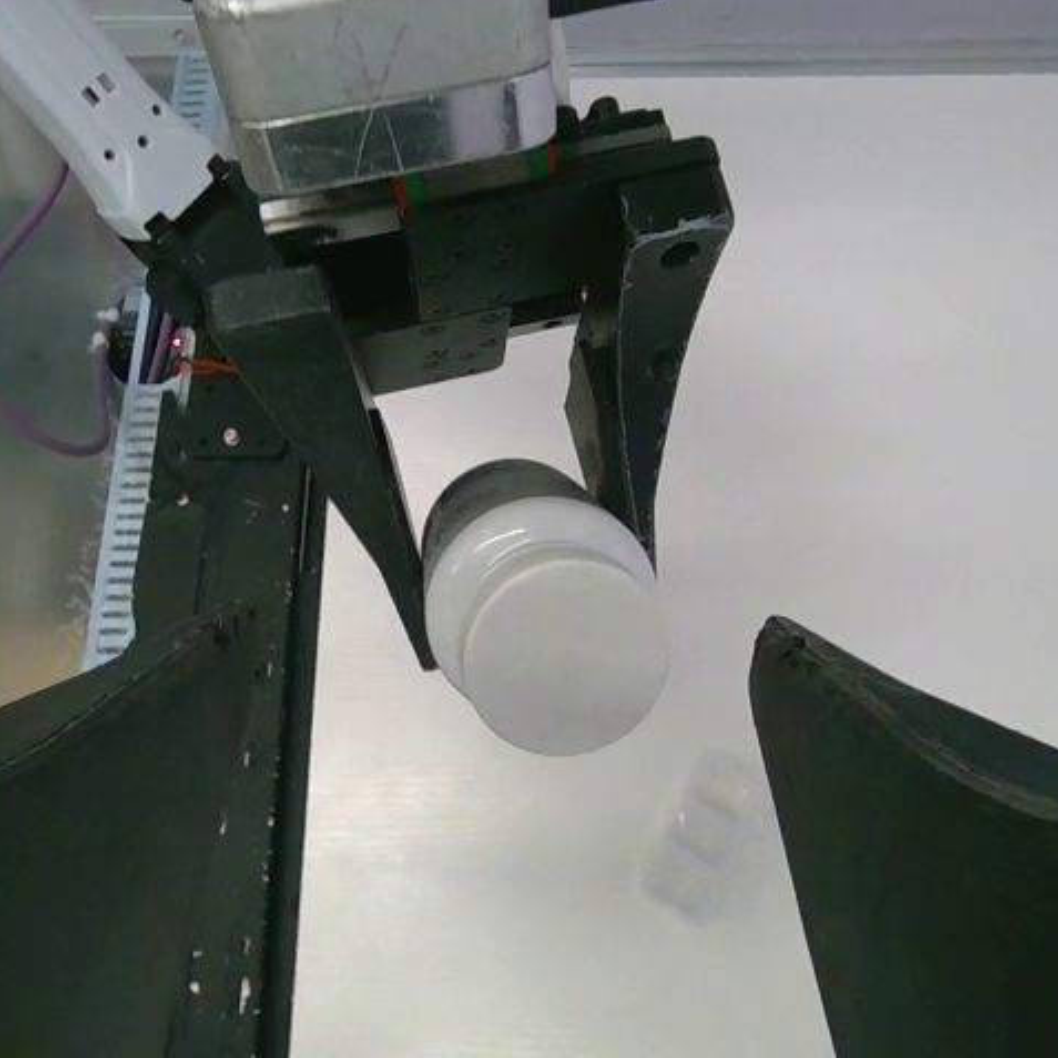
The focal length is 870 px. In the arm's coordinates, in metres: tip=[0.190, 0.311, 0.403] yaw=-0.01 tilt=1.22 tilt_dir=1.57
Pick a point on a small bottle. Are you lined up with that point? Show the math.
Small bottle: at (540, 586)
Spot straight below the gripper: (500, 639)
Offset right in the picture ~ 0.007 m
Offset up in the picture ~ 0.009 m
Picture right, in the arm's axes = (cos(yaw), sin(yaw)) = (cos(-0.01), sin(-0.01)) = (1.000, -0.010)
Picture up, in the arm's axes = (-sin(yaw), cos(yaw)) = (0.010, 1.000)
Move = offset right * picture right + offset up * picture up = 0.007 * (1.000, -0.010) + 0.009 * (0.010, 1.000) = (0.007, 0.009) m
New position = tip + move = (0.190, 0.311) + (0.007, 0.009) = (0.197, 0.320) m
Distance to move = sqrt(0.007**2 + 0.009**2) = 0.011 m
Lined up (within 0.02 m)? 0.011 < 0.02, so yes
